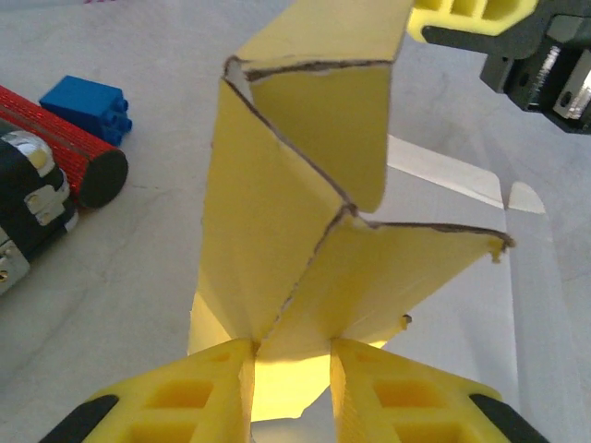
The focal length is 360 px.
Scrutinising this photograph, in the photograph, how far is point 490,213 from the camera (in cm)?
27.4

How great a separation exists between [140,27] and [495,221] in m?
0.366

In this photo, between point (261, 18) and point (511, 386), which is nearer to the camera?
point (511, 386)

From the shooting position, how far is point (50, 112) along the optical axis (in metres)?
0.225

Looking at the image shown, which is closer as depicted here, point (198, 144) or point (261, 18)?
point (198, 144)

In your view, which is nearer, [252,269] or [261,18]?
[252,269]

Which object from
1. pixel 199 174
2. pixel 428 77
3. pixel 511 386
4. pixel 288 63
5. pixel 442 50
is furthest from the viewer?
pixel 442 50

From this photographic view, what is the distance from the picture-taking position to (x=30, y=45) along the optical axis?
0.303 metres

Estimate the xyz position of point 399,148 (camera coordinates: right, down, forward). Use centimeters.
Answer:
(9.2, -6.3, 30.4)

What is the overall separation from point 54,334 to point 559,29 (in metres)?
0.236

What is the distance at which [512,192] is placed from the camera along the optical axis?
295mm

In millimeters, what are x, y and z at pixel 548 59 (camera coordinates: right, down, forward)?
(102, -65, 142)

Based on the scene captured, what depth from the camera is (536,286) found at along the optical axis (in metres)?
0.238

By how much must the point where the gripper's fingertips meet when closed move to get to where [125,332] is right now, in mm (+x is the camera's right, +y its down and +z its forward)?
(-81, 19, 83)

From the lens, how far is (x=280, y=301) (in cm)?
7.4

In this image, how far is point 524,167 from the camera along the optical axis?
0.319 metres

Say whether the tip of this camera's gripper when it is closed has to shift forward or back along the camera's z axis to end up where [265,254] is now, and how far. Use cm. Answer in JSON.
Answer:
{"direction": "back", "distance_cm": 2.0}

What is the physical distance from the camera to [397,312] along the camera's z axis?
84mm

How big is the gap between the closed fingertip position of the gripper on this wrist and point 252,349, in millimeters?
12

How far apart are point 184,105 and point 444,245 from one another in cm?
27.2

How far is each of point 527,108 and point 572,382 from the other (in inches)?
6.13

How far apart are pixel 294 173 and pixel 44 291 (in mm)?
179

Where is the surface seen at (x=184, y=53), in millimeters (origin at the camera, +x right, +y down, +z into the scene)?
(-99, -159, 337)

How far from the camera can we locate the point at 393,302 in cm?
7.8

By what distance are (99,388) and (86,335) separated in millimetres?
27

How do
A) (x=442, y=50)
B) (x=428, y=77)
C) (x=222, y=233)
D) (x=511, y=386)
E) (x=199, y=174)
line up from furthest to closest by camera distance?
1. (x=442, y=50)
2. (x=428, y=77)
3. (x=199, y=174)
4. (x=511, y=386)
5. (x=222, y=233)

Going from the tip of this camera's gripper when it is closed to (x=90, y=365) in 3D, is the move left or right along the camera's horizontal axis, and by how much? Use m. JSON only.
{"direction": "left", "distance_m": 0.093}
